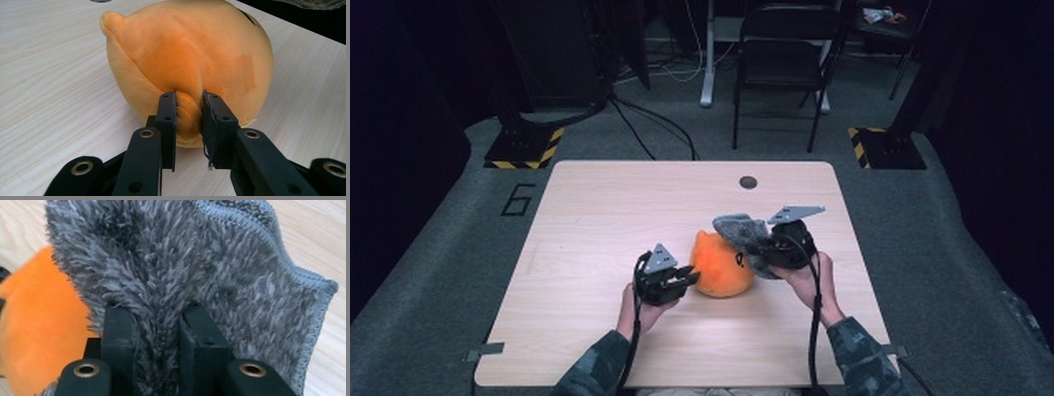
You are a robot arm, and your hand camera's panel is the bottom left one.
Question: Say the depth of the grey fuzzy cloth at (180, 243).
Answer: 9.5 centimeters

Question: From the camera, how far is pixel (119, 373)?
Answer: 7.5 centimeters

Question: Camera distance of pixel (216, 378)?
Answer: 7.8 centimeters

